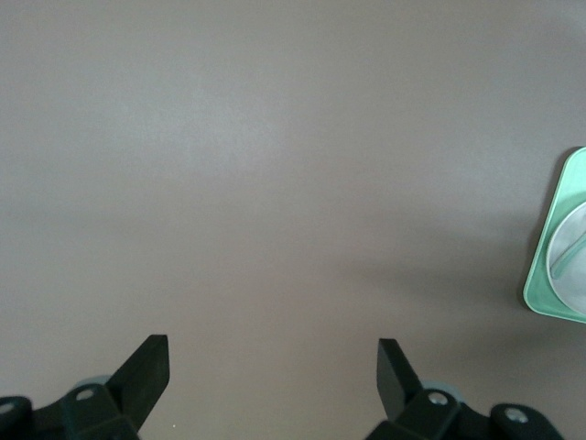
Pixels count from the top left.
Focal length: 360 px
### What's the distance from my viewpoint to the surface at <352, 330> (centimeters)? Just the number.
59.4

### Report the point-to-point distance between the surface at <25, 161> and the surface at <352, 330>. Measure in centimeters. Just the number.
61.3

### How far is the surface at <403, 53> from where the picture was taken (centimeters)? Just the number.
52.5

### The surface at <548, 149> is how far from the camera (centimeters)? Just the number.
53.2

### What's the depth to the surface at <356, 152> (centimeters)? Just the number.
55.1

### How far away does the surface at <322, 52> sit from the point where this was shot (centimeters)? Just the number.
53.2

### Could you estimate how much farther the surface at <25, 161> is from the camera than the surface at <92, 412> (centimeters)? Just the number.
48.6

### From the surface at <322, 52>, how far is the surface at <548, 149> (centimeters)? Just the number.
37.2

